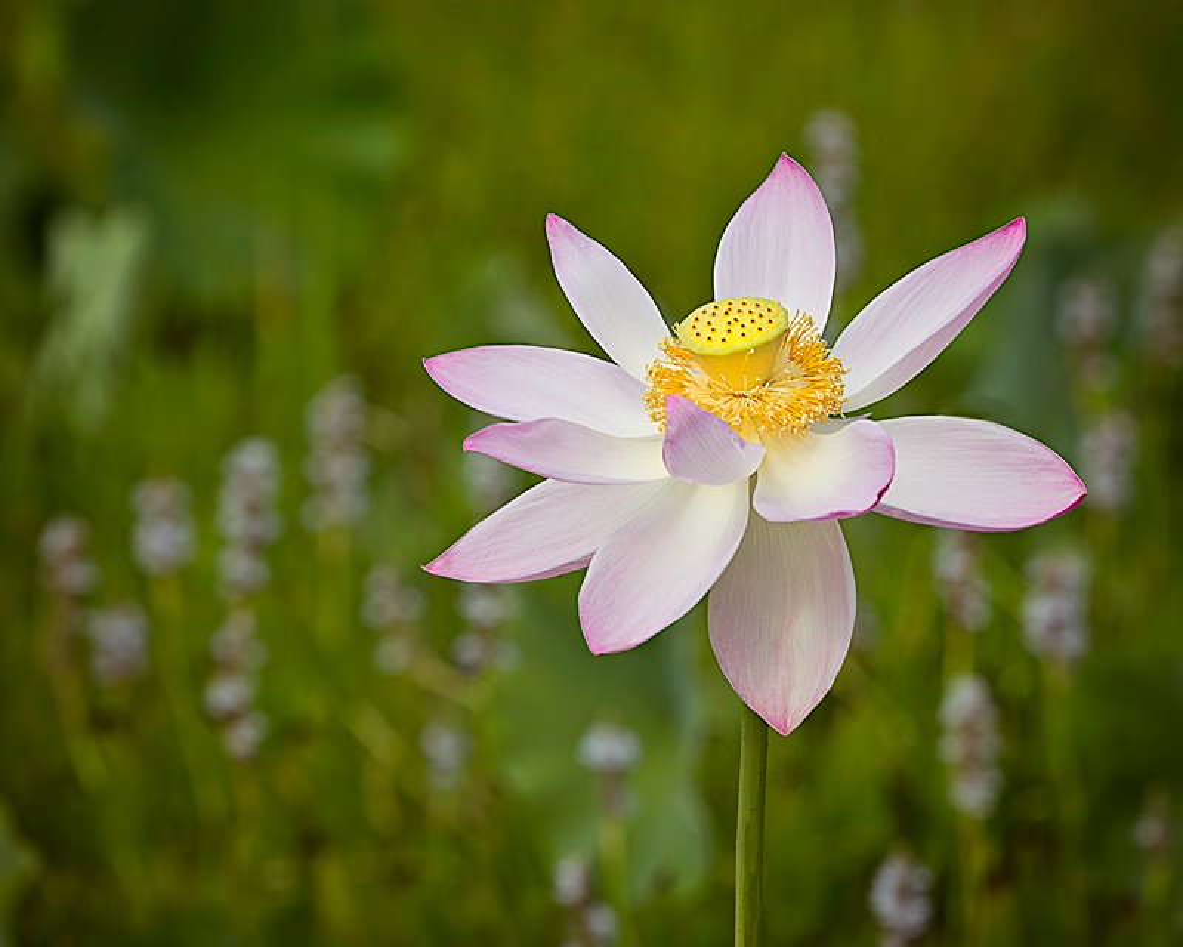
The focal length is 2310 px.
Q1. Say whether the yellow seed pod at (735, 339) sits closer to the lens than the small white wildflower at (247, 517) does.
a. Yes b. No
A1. a. Yes

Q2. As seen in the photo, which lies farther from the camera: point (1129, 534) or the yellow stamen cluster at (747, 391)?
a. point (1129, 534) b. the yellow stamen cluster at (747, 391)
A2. a. point (1129, 534)

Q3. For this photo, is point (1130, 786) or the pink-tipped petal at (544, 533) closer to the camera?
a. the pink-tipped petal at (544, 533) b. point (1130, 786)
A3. a. the pink-tipped petal at (544, 533)

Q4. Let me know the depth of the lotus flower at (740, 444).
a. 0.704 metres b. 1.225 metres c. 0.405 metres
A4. a. 0.704 metres

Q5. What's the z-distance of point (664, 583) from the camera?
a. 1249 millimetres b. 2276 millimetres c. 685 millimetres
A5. c. 685 millimetres

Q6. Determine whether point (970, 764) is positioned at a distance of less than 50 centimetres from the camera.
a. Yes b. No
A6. b. No

